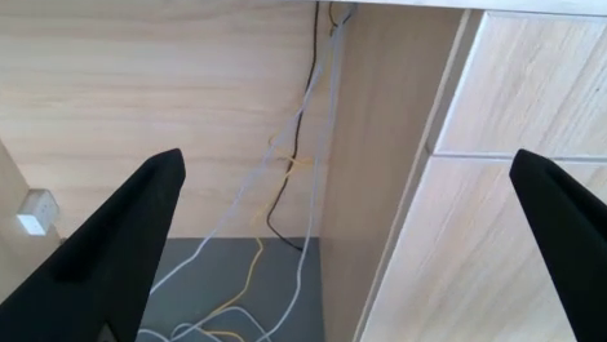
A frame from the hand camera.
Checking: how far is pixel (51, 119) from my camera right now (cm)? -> 86.1 cm
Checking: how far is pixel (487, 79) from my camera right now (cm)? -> 31.8 cm
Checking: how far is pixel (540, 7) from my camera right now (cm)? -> 27.4 cm
